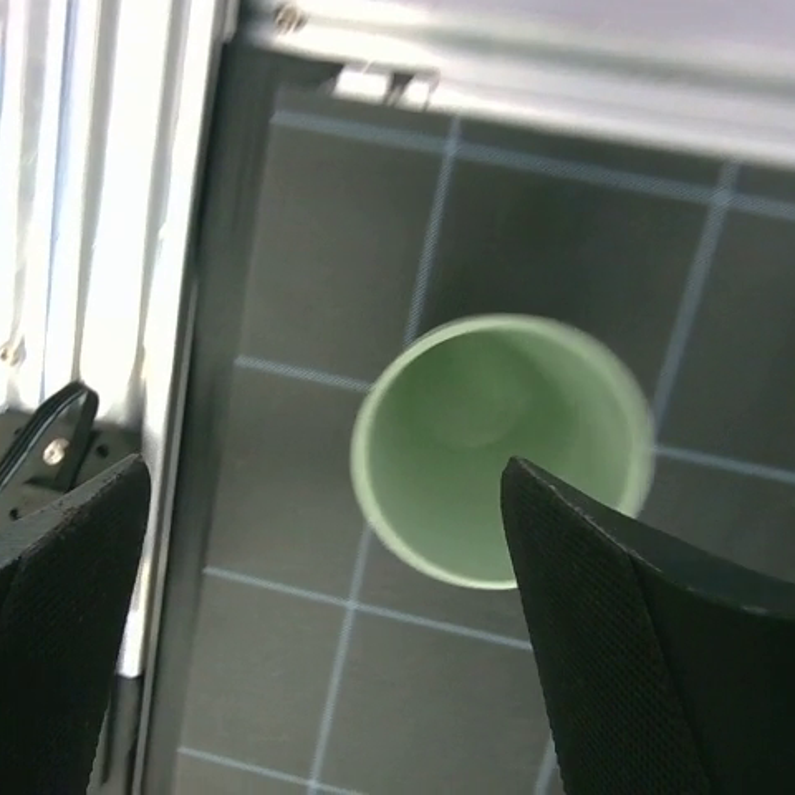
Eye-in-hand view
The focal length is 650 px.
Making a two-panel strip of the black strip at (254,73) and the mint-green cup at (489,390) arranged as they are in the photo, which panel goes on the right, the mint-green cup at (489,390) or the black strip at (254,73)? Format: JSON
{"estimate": "the mint-green cup"}
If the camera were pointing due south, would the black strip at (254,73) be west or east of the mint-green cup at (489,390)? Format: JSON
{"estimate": "east"}
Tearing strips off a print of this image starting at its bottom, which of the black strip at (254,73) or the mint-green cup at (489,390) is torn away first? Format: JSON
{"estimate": "the mint-green cup"}
